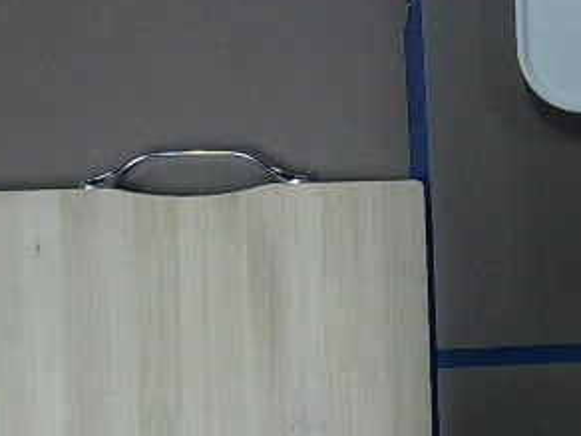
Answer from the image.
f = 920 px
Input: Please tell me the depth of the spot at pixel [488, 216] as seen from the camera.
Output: About 18.8 in
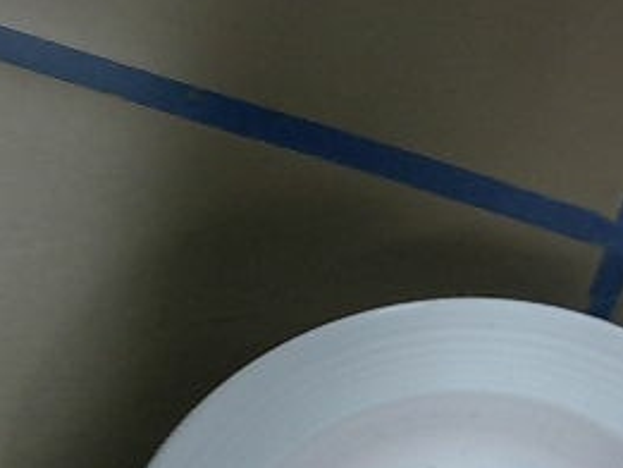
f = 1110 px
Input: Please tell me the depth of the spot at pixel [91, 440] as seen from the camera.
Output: About 14.5 in
